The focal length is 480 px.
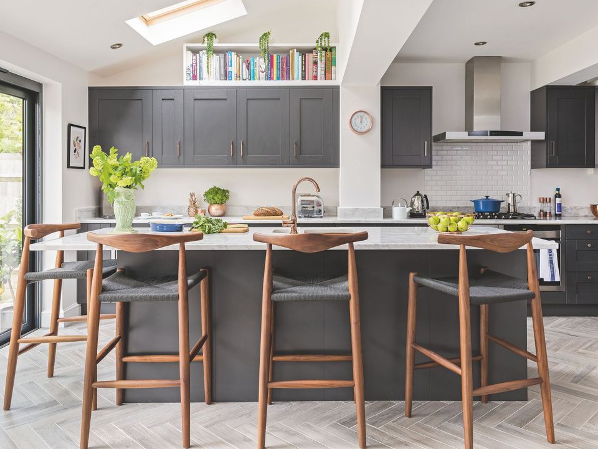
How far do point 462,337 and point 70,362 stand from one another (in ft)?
9.12

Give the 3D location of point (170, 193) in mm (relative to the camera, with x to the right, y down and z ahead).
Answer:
(-1470, -355, 5573)

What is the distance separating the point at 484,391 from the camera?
2.22 m

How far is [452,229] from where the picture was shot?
108 inches

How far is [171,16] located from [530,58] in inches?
154

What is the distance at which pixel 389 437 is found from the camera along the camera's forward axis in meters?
2.39

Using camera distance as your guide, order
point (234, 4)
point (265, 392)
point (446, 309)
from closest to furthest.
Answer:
point (265, 392), point (446, 309), point (234, 4)

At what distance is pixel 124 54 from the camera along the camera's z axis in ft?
16.2

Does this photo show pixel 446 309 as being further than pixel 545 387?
Yes

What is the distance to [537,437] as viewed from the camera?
93.2 inches

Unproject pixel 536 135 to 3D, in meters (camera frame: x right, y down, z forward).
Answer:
(2.53, -0.95, 5.03)

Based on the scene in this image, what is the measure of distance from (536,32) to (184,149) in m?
3.68

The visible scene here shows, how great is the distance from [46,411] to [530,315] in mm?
4313

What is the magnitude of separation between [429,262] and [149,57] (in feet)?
13.2

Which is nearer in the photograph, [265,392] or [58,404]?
[265,392]

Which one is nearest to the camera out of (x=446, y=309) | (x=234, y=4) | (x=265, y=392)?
(x=265, y=392)

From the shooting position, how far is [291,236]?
2.14 m

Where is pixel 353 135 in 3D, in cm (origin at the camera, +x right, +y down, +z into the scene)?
(58, -94, 503)

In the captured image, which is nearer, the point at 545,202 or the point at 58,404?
the point at 58,404

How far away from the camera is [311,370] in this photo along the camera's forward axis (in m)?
2.77

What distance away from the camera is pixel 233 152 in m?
5.11

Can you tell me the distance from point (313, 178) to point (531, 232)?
130 inches

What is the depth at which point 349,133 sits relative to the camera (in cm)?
503
